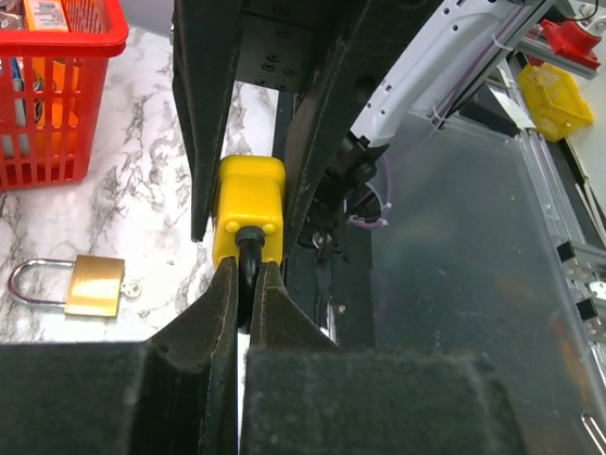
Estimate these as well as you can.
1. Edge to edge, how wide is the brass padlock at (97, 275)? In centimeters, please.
5.3 cm
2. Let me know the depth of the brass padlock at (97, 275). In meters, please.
0.453 m
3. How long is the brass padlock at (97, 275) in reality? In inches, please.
4.3 in
